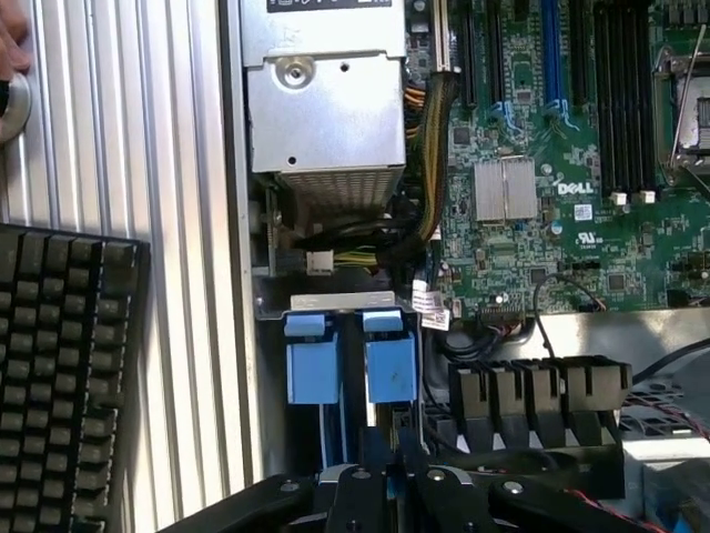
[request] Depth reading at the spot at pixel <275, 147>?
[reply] Relative to the camera, the spot at pixel <275, 147> sits at a depth of 174 millimeters.
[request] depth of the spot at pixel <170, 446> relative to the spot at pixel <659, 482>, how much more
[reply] With the spot at pixel <659, 482> set to zero depth, the spot at pixel <170, 446> sits at 122 millimeters.
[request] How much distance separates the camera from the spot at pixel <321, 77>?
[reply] Along the camera's viewing axis, the spot at pixel <321, 77> is 174 millimeters out.
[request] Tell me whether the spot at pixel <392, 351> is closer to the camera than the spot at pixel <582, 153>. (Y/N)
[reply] Y
